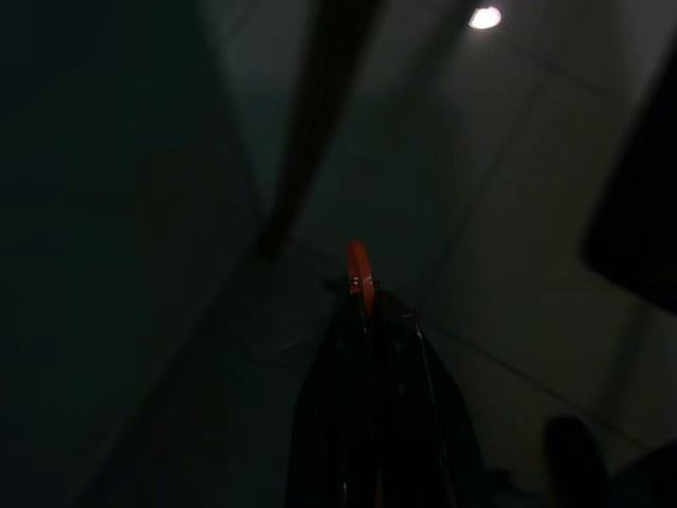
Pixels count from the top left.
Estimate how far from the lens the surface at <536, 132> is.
808 mm
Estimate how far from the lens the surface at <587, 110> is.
819 mm
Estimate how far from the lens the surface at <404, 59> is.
827 mm
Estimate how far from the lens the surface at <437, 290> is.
704 mm
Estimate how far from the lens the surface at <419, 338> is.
89 mm
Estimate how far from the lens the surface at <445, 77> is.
823 mm
